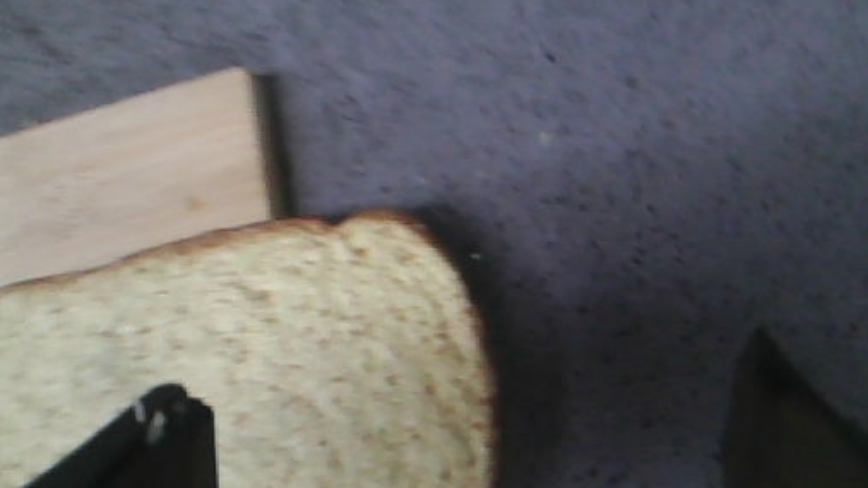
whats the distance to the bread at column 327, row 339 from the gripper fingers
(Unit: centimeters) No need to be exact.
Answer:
around 12 centimeters
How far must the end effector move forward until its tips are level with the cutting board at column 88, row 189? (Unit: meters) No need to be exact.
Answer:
around 0.16 meters
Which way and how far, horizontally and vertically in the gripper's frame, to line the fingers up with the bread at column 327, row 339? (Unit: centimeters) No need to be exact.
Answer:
left by 4 centimeters / down by 4 centimeters
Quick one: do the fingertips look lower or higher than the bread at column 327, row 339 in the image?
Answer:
lower
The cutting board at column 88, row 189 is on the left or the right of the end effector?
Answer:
left
